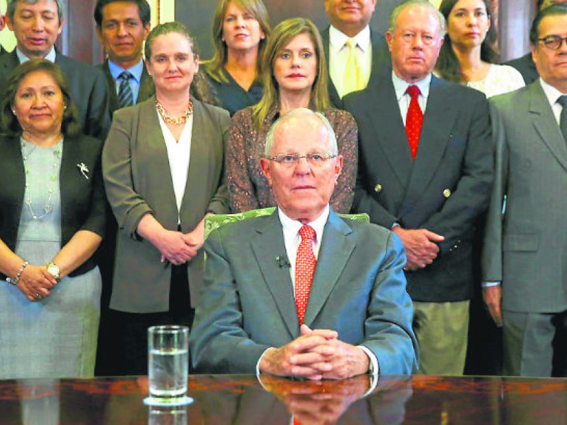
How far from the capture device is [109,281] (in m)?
4.36

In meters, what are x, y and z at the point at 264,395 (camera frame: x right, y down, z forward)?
(-0.04, 0.37, 2.08)

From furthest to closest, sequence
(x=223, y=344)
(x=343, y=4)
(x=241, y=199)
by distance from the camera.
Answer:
1. (x=343, y=4)
2. (x=241, y=199)
3. (x=223, y=344)

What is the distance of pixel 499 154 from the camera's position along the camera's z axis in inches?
157

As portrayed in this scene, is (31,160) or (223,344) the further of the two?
(31,160)

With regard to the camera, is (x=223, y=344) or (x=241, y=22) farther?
(x=241, y=22)

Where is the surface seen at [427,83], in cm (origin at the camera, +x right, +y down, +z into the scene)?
(58, -52, 406)

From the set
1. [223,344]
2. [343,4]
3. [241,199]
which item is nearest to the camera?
[223,344]

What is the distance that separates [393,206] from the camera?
3929 mm

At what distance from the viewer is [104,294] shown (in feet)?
14.3

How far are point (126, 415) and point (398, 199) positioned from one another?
2195 mm

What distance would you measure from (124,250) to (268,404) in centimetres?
219

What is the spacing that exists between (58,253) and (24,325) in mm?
314

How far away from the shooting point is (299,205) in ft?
9.57

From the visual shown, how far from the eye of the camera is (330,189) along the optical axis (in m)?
2.98

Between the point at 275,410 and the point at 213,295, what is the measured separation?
89 cm

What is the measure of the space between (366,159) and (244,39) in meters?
0.88

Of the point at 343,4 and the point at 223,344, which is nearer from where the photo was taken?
the point at 223,344

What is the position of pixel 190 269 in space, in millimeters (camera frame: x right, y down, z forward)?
(-365, 224, 4004)

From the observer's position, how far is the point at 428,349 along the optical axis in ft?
13.0

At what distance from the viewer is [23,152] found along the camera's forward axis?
4.14 metres

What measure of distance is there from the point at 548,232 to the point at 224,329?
169 centimetres

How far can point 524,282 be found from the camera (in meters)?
3.92
